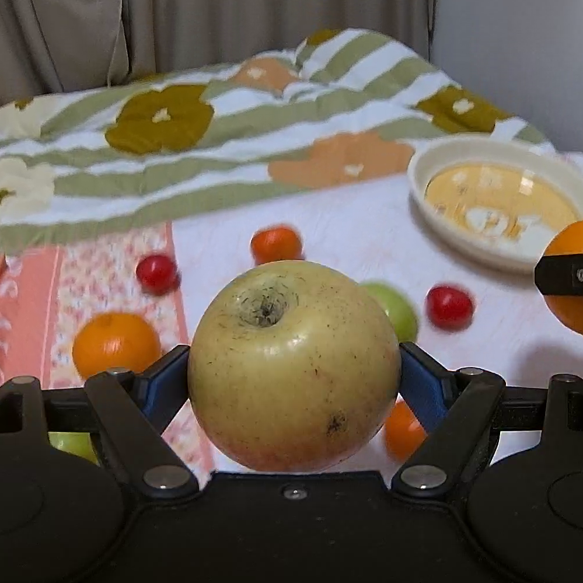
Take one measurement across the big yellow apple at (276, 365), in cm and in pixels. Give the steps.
Real size ~ 6.2 cm
Edge pixels: (188, 365), (400, 365)
Size in the image = 400 - 188 = 212 px
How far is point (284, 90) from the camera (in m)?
1.066
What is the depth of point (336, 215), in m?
0.386
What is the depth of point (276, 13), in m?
1.251
